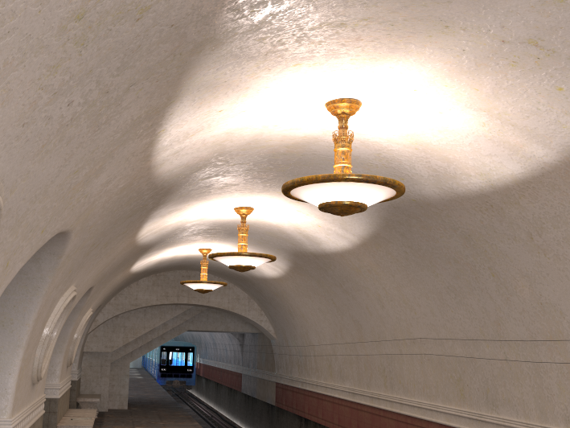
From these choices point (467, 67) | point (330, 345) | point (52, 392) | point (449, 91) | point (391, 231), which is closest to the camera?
point (467, 67)

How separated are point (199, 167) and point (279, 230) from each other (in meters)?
4.74

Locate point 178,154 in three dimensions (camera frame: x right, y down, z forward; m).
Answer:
(-0.95, -0.53, 6.32)

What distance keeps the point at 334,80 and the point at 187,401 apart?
3404 cm

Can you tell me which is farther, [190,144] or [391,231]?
[391,231]

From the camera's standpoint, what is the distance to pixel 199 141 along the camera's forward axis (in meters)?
6.24

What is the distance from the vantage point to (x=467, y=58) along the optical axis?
4993mm

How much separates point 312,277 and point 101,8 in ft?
37.7

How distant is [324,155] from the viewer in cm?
763

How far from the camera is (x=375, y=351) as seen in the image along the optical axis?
12.7 meters

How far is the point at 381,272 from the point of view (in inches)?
425

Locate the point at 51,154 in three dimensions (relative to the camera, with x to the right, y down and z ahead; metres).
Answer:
(-1.19, -0.30, 3.58)

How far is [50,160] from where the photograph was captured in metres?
3.64

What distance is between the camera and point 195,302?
64.7ft

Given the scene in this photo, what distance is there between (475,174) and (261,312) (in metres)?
13.9

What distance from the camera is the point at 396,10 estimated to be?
4340 mm

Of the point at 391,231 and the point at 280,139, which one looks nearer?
the point at 280,139

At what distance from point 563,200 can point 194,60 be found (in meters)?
3.71

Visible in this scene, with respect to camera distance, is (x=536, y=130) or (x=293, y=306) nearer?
(x=536, y=130)

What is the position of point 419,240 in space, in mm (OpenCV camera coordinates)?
(1672, 337, 9004)

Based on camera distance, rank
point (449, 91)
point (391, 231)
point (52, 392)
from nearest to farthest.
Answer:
point (449, 91)
point (391, 231)
point (52, 392)

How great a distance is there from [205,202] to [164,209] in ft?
2.71

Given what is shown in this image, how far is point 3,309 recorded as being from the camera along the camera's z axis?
6611mm
